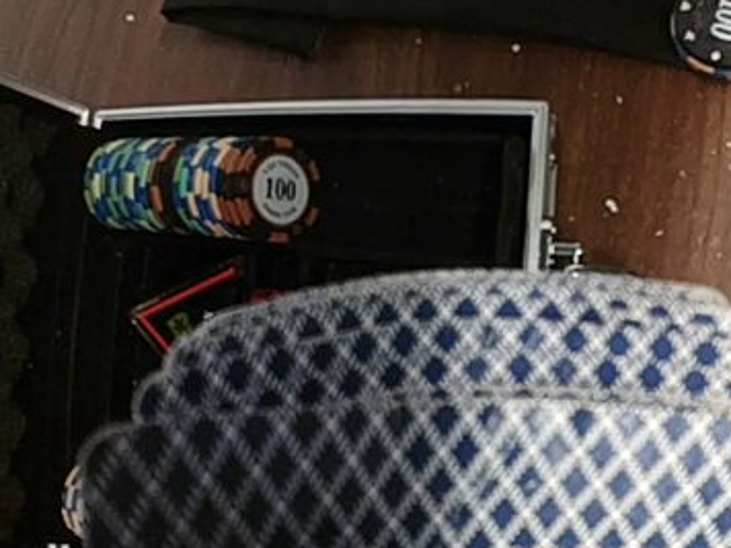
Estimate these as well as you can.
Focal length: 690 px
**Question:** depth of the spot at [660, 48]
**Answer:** The depth is 22.3 centimeters.

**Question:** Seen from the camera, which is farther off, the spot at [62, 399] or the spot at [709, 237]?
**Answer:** The spot at [62, 399], it's more distant.

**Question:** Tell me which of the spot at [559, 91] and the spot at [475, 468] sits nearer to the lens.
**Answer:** Pretty sure it's the spot at [475, 468].

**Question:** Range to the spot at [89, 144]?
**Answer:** It's about 28.8 centimeters away.

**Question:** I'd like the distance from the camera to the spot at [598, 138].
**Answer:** Estimated at 23.5 centimeters.

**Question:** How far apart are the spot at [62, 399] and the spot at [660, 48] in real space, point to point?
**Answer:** Roughly 28.2 centimeters in a straight line.

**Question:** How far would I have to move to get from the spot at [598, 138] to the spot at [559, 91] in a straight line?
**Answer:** approx 2.4 centimeters

